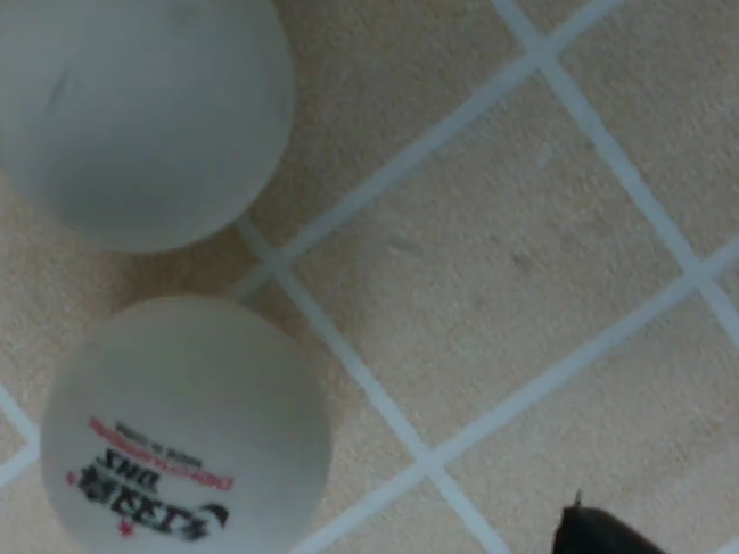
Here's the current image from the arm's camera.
Guess how far the plain ball at <138, 82> is from the lens. Roughly is fine. Answer: 11 centimeters
distance camera the light coffee tablecloth at <653, 132>
Roughly is fine. Answer: 15 centimeters
how far away is the dark printed logo at <139, 495> from the camera in this shot
Roughly is fine. Answer: 12 centimeters
What's the distance from my viewpoint to point <352, 218>? Roughly is fine. Answer: 15 centimeters
Please verify whether the lens is less than 10 centimeters from point <576, 201>. Answer: no
